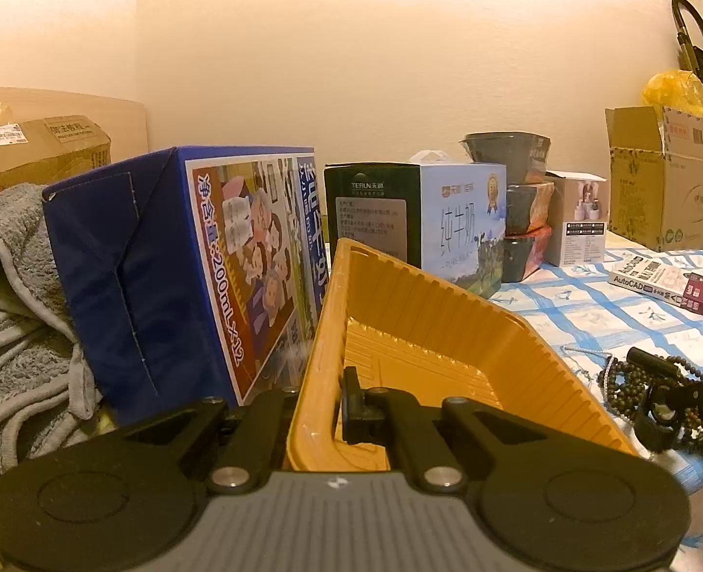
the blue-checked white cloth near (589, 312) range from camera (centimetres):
43.6
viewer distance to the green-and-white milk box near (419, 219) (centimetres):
33.0
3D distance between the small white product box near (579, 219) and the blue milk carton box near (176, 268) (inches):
28.2
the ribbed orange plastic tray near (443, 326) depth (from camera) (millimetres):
329
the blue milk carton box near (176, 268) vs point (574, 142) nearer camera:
blue milk carton box near (176, 268)
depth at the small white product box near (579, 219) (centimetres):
60.5
